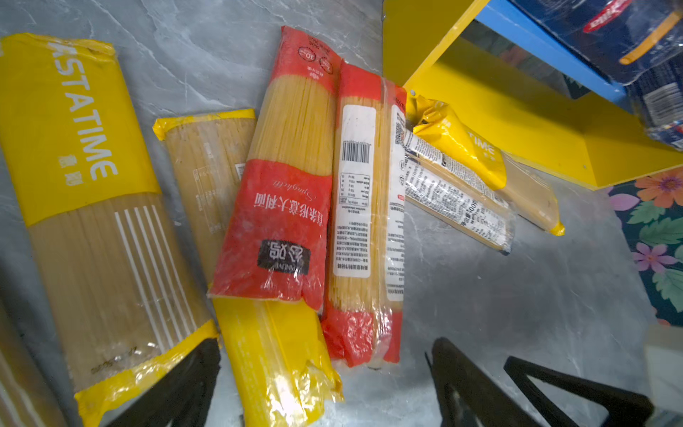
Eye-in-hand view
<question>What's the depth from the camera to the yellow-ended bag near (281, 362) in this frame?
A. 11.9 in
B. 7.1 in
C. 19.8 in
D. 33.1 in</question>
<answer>B. 7.1 in</answer>
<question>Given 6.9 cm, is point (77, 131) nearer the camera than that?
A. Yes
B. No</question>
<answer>B. No</answer>
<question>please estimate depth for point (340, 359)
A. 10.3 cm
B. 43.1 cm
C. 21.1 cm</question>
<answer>C. 21.1 cm</answer>
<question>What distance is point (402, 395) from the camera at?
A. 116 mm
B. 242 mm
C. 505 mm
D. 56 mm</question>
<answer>B. 242 mm</answer>
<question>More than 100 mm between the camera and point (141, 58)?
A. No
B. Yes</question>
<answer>B. Yes</answer>
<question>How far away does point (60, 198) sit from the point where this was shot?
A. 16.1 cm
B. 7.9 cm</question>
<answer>A. 16.1 cm</answer>
